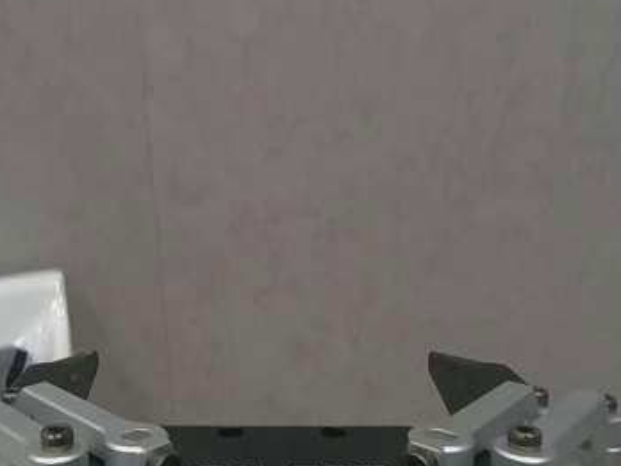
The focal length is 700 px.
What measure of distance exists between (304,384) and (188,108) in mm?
331

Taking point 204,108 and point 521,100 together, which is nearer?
point 204,108

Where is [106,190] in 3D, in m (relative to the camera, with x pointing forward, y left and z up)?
(0.577, 0.175, 0.036)

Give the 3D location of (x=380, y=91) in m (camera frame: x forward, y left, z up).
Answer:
(0.638, -0.062, 0.128)

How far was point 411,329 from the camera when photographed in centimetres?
76.9

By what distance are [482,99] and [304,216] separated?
0.672 ft

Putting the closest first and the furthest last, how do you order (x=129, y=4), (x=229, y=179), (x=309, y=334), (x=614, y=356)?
1. (x=129, y=4)
2. (x=229, y=179)
3. (x=309, y=334)
4. (x=614, y=356)

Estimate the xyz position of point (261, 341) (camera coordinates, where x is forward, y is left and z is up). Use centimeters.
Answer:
(70.5, 5.2, -11.0)

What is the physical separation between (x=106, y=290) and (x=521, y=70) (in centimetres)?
44.3

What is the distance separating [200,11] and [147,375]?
1.146 ft

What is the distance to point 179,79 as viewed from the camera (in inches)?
22.11

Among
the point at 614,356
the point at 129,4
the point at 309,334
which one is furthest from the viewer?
the point at 614,356

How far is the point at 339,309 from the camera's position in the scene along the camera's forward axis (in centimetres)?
72.3

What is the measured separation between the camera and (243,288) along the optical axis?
26.43 inches

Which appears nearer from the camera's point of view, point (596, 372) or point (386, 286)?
point (386, 286)

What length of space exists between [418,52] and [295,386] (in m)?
0.361

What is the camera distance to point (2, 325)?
0.547m

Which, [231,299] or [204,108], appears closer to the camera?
[204,108]

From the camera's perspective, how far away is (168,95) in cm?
56.4

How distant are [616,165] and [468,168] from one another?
18.0 cm

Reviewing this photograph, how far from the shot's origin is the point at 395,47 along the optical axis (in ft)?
2.051

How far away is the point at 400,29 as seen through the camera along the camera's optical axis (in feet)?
2.033

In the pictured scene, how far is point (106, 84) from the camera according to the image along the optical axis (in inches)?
21.27
